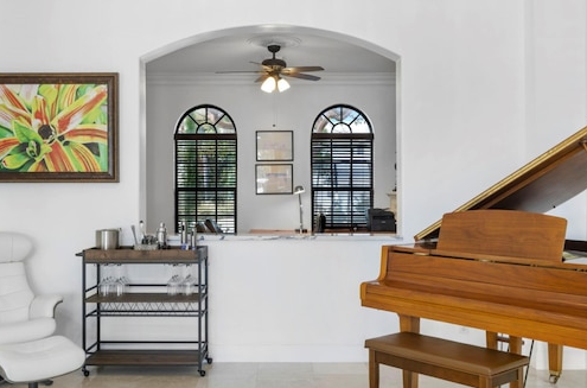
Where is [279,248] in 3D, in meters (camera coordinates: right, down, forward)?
(-0.11, 0.42, 4.67)

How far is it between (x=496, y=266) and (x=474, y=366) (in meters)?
0.47

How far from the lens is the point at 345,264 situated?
4674 millimetres

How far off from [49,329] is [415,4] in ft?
11.5

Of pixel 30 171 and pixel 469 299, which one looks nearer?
pixel 469 299

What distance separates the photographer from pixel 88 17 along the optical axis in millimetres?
4570

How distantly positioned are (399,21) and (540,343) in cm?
261

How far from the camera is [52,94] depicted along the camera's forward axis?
14.8ft

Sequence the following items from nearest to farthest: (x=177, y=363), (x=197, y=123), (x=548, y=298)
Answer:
(x=548, y=298) < (x=177, y=363) < (x=197, y=123)

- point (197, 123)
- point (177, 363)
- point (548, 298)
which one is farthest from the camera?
point (197, 123)

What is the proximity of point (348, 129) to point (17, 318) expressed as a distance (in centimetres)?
599

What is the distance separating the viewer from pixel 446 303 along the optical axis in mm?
2902

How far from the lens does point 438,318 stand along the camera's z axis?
296 centimetres

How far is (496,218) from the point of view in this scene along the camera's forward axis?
2.93m

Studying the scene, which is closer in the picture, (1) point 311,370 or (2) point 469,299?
(2) point 469,299

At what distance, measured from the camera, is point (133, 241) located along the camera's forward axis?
4615mm

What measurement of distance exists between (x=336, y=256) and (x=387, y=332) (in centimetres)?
69

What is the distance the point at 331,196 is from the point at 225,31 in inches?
188

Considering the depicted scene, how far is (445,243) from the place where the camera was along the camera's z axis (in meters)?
3.13

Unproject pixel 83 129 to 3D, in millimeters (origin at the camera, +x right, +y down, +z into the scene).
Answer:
(-1583, -483, 4515)

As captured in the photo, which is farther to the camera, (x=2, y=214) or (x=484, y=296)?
(x=2, y=214)

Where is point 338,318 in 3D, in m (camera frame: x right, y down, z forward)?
(0.34, 0.95, 4.65)

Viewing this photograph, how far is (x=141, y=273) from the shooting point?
463 cm
